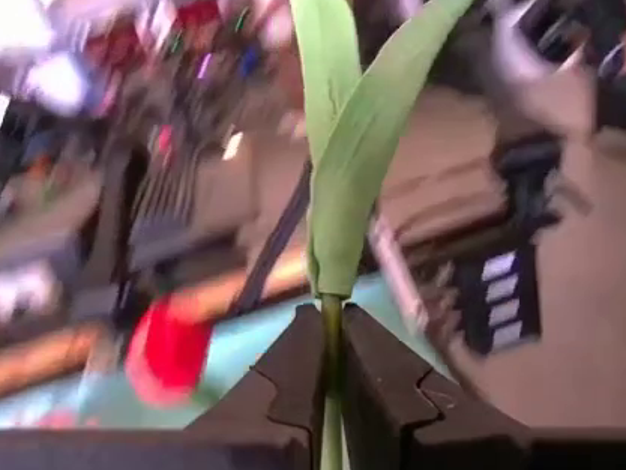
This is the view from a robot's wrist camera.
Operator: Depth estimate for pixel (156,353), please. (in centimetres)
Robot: I'd estimate 19.0 cm.
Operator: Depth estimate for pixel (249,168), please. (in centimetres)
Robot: I'd estimate 116.1 cm.
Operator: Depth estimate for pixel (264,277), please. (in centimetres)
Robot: I'd estimate 66.2 cm.
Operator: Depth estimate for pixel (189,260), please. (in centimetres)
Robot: I'd estimate 91.8 cm.
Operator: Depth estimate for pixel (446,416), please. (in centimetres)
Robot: I'd estimate 6.1 cm.
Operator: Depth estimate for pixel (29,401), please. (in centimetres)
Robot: I'd estimate 64.8 cm.
